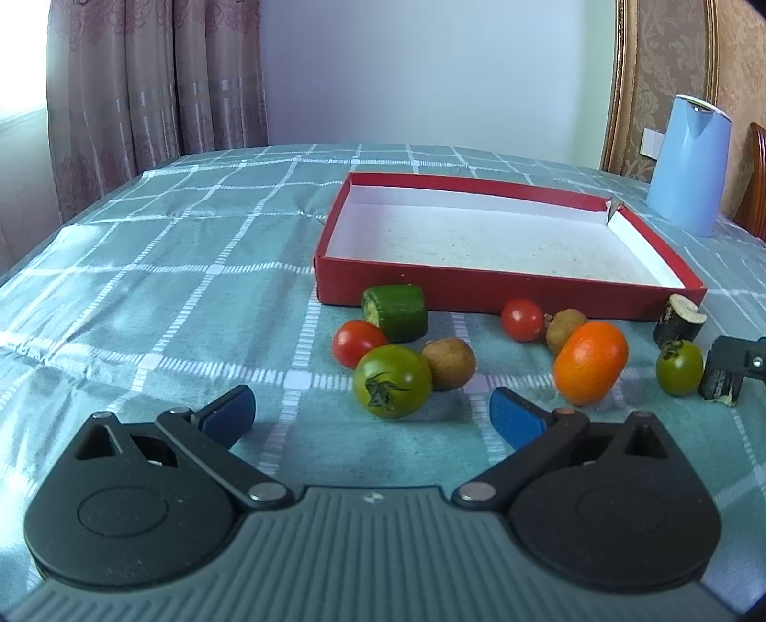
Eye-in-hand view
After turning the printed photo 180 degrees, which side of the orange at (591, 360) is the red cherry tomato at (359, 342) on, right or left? right
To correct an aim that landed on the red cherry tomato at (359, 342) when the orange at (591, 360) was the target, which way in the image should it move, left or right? right
